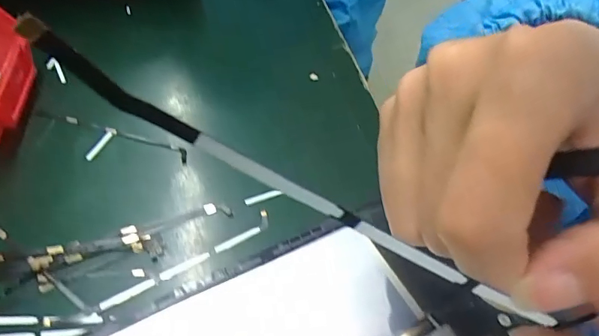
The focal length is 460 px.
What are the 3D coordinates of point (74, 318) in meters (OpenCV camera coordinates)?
(-0.127, 0.085, 0.262)

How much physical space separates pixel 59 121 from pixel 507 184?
347 millimetres

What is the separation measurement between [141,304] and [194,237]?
5.1 centimetres

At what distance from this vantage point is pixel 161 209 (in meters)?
0.312

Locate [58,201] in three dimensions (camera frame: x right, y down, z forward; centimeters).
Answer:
(-16.4, 2.3, 31.4)

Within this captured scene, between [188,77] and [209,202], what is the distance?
0.362 m

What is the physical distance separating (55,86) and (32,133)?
0.055 metres

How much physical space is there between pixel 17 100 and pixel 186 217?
0.158 metres

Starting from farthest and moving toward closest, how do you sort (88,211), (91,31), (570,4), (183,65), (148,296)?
(183,65)
(91,31)
(88,211)
(148,296)
(570,4)

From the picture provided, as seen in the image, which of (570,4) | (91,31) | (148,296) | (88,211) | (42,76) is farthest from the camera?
(91,31)

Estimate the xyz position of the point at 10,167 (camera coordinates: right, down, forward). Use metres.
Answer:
(-0.204, 0.000, 0.327)

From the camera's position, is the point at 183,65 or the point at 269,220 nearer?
the point at 269,220

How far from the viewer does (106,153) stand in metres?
0.342

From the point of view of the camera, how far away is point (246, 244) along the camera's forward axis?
0.982ft

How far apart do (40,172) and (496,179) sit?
0.319m

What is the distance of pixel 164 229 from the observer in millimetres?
301

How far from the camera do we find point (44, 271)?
0.913 ft

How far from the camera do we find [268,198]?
12.73 inches

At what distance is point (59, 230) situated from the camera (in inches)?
11.71

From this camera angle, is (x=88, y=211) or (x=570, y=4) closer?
(x=570, y=4)

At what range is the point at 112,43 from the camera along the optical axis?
0.519 meters

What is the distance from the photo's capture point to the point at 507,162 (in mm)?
100
